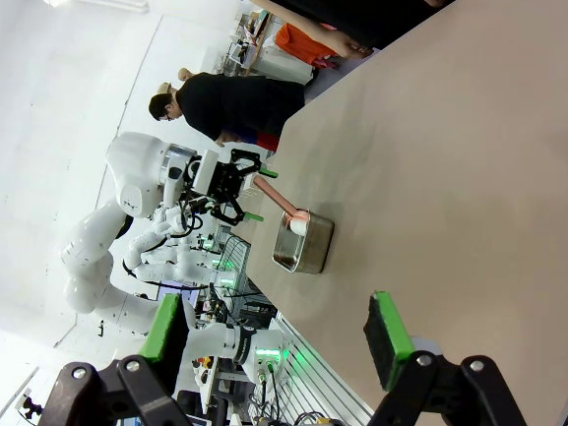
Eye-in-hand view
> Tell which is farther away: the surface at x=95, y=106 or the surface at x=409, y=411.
The surface at x=95, y=106 is deeper.
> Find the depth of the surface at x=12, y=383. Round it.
I'd estimate 2.49m.
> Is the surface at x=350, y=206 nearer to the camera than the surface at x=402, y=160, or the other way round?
The surface at x=402, y=160 is the nearer one.
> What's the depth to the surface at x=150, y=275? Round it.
2.12m, roughly.
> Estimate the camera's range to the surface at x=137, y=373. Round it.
Somewhere near 0.09m.
